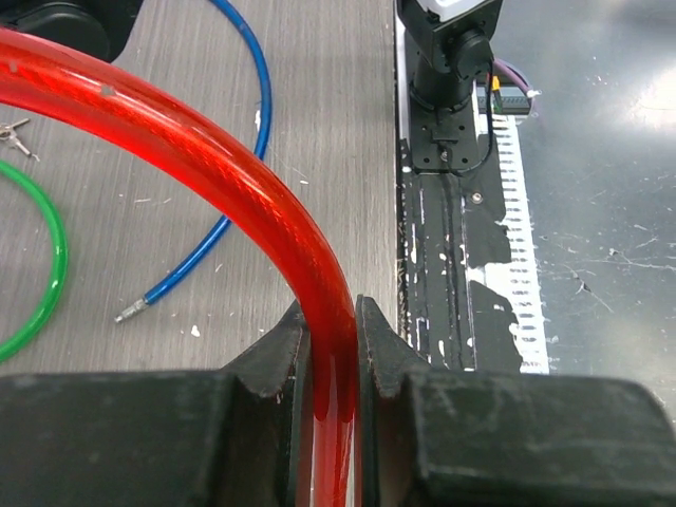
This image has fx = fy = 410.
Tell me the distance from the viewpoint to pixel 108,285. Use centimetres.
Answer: Roughly 40.6 centimetres.
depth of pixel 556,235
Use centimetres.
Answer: Around 41.6 centimetres.
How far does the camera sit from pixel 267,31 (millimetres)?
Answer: Somewhere near 503 millimetres.
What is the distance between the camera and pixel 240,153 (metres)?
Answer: Roughly 0.085 metres.
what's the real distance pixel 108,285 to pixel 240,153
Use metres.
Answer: Around 0.386 metres, point to point.
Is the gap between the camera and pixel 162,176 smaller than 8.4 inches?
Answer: Nope.
